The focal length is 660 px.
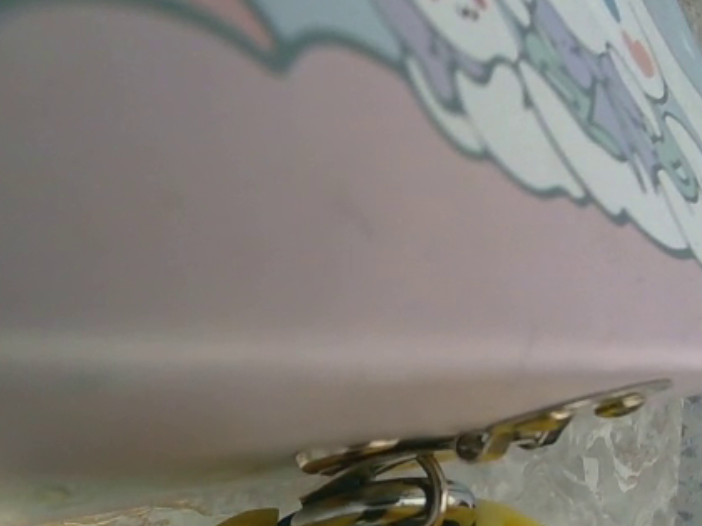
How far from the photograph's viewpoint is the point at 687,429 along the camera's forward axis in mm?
623

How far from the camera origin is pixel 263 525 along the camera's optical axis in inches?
3.25

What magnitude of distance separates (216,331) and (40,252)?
0.01 metres

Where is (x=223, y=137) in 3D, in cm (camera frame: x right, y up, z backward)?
(-0.8, 0.8, -4.2)

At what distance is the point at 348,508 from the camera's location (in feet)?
0.23

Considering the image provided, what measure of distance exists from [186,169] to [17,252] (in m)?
0.01

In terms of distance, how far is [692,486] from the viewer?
0.62 meters

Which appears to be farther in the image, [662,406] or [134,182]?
[662,406]

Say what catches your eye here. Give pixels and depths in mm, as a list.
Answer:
- tin box (233, 204): 40 mm

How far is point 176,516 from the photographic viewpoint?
16.0 cm

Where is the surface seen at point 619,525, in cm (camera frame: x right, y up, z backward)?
(18.6, -18.2, -43.9)

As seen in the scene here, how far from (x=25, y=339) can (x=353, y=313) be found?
20mm

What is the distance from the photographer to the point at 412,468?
0.242ft

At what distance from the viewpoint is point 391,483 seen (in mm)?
72

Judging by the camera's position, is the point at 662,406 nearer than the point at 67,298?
No

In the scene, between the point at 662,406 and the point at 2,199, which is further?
the point at 662,406

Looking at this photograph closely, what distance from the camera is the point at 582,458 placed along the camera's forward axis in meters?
0.38

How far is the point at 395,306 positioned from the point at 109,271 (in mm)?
19
